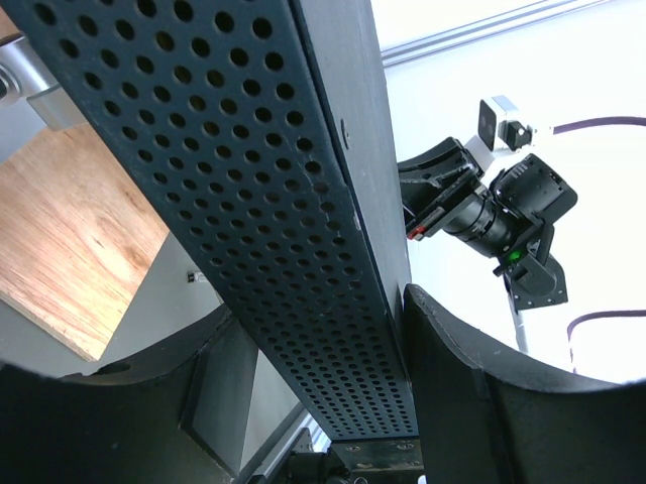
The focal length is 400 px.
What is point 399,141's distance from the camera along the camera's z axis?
0.898 m

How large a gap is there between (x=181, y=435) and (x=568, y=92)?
979mm

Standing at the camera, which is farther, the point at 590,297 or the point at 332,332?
the point at 590,297

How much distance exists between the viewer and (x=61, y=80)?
0.065m

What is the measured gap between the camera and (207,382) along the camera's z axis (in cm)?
8.6

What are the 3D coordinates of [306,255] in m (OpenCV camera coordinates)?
(-0.005, 0.003, 0.091)

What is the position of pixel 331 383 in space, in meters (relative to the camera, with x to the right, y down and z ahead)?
(0.001, 0.049, 0.136)

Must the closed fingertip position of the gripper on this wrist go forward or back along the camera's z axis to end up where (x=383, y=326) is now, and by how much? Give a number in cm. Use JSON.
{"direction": "back", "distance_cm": 3.9}

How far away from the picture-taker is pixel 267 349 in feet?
0.402

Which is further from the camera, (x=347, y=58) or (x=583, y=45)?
(x=583, y=45)

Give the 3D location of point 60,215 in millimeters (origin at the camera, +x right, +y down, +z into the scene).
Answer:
(-241, -25, 351)

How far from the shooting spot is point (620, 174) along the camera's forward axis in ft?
2.640

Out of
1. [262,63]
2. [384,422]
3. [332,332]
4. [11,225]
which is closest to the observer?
[262,63]

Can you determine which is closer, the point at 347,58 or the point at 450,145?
the point at 347,58

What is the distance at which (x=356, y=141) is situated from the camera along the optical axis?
91mm

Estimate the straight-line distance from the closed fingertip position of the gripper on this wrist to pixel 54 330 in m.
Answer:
0.299

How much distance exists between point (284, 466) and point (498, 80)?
872mm

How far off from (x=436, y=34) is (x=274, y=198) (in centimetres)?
93.0

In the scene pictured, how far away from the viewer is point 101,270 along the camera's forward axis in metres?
0.383

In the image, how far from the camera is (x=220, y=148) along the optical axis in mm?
74

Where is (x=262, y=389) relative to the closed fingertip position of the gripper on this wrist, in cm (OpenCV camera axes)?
(-11.0, 22.7, 50.7)

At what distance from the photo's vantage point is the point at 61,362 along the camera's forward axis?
338mm

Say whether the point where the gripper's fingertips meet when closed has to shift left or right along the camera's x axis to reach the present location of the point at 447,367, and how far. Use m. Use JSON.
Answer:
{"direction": "right", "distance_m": 0.026}

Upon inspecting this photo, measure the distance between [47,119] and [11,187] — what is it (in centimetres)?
6.5

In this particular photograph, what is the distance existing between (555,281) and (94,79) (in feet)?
1.539

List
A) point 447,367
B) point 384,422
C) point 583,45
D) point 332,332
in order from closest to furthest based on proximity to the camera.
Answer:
1. point 447,367
2. point 332,332
3. point 384,422
4. point 583,45

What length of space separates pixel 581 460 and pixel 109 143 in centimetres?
8.8
